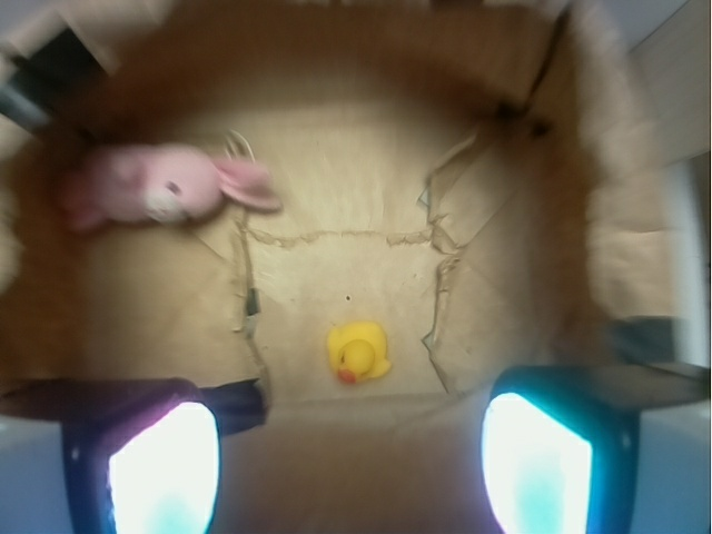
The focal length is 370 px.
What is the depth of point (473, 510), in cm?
19.1
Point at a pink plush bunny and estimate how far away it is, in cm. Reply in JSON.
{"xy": [135, 183], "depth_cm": 16.6}
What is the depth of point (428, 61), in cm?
17.8
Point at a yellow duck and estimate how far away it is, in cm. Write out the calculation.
Position in the image: (357, 345)
Opposite edges: (353, 322), (363, 379)
Apparent span = sqrt((363 - 353)^2 + (379 - 322)^2) = 58 px
Physical span ≈ 3.1 cm
Depth = focal length * physical span / apparent span = 370 * 3.1 / 58 = 19.8 cm
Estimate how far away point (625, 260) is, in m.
0.107
